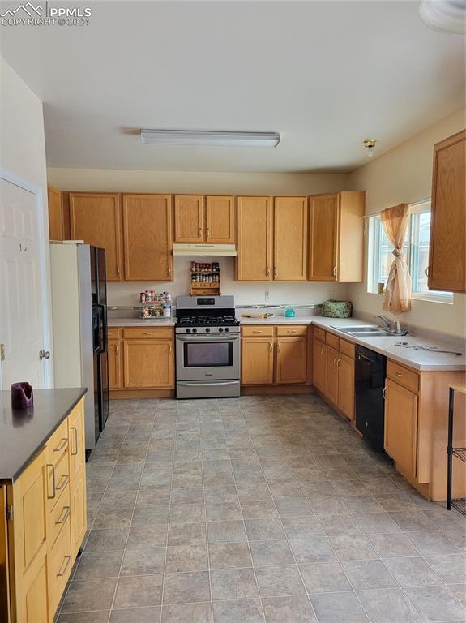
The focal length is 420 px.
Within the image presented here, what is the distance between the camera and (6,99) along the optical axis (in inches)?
97.7

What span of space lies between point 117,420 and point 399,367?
2750 millimetres

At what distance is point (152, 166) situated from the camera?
5.04m

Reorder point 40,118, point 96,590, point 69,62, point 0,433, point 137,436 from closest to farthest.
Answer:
point 0,433, point 96,590, point 69,62, point 40,118, point 137,436

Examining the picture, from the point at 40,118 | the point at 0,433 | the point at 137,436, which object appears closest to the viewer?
the point at 0,433

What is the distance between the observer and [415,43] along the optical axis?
2.27 meters

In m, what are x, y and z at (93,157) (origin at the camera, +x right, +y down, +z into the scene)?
(-1.51, -1.67, 4.59)

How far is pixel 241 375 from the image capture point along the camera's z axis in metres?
5.00

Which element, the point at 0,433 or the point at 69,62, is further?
the point at 69,62

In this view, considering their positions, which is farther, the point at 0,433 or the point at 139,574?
the point at 139,574

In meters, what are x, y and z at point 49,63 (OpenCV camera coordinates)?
(-1.08, -1.45, 2.48)

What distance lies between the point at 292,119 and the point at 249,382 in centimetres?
289

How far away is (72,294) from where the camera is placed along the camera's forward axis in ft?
10.9

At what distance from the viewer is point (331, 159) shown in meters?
4.76

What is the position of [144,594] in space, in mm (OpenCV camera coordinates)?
(-407, 1301, 1943)

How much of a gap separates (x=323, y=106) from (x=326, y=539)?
115 inches

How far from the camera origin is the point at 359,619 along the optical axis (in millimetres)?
1796

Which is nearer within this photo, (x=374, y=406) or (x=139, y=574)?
(x=139, y=574)

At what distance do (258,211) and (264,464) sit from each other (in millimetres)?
3057

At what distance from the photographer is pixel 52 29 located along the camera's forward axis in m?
2.13

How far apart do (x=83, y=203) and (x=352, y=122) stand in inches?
121

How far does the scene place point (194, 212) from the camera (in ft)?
16.6

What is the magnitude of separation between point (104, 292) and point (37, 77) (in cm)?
188
